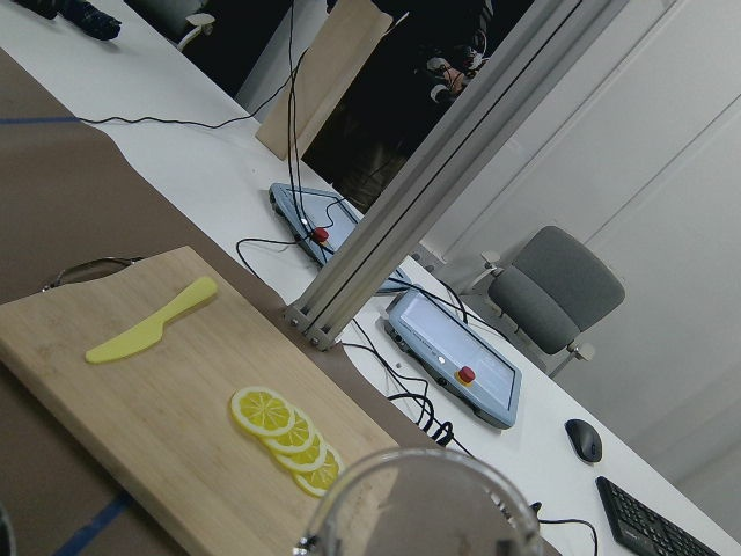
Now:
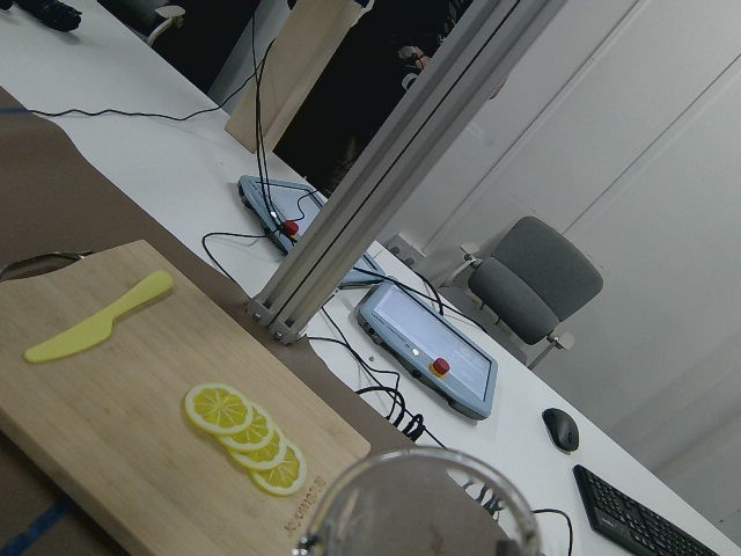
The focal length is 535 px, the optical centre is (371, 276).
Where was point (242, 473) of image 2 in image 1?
[286, 474]
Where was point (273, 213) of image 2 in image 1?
[304, 220]
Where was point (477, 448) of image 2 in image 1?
[502, 457]
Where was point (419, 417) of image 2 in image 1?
[448, 425]
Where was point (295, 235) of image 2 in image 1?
[325, 242]
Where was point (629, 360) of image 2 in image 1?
[650, 372]
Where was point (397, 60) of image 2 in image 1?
[426, 71]
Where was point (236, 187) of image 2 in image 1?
[267, 194]
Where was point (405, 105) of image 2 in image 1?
[447, 122]
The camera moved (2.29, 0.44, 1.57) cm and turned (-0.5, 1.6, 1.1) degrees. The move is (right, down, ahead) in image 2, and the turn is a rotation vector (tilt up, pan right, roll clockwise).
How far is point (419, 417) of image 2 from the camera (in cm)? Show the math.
Same point in image 1: (448, 425)
Lens distortion: small
With the camera's turn undone = (448, 425) rotated by (0.5, -1.6, -1.1) degrees = (435, 418)
Shift in x = 435 − 419 = 16 px
Pixels from centre = 435 − 371 = 64 px
Depth = (focal length × move right − pixels from centre × move ahead) / shift = (535 × 2.29 − 64 × 1.57) / 16 = (1225.15 − 100.48) / 16 = 1124.67 / 16 = 70.3 cm
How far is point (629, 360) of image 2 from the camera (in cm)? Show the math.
Same point in image 1: (650, 372)
Lens distortion: small
With the camera's turn undone = (650, 372) rotated by (0.5, -1.6, -1.1) degrees = (633, 361)
Shift in x = 633 − 629 = 4 px, too small to triangulate
Depth ≈ 243.7 cm
